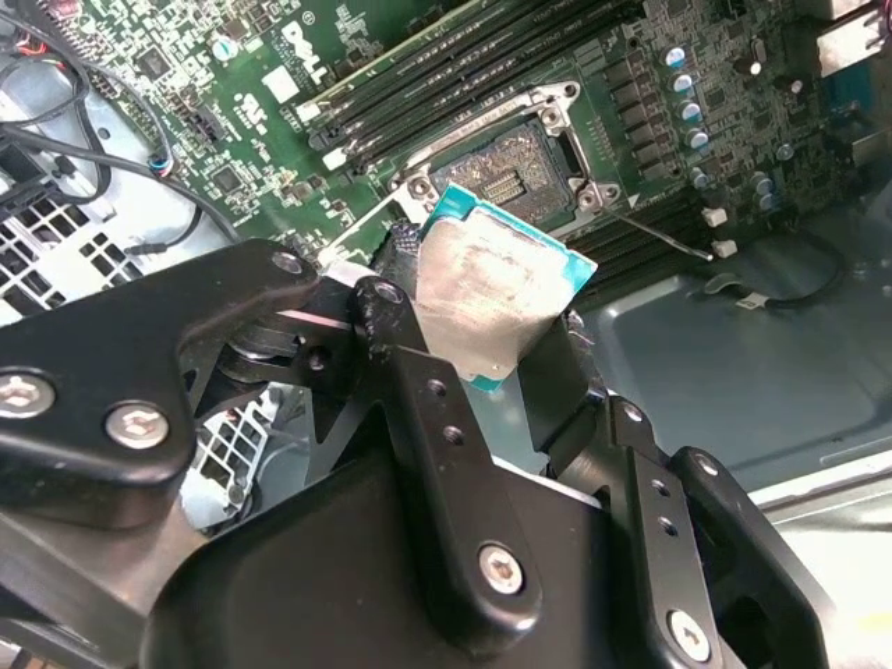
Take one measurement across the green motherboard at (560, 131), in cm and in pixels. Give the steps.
Physical size ≈ 31.4 cm
Edges: (169, 131), (820, 131)
Size in pixels = 820 − 169 = 651 px
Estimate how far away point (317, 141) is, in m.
0.259
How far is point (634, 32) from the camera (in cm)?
23.9
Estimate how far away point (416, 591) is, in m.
0.063
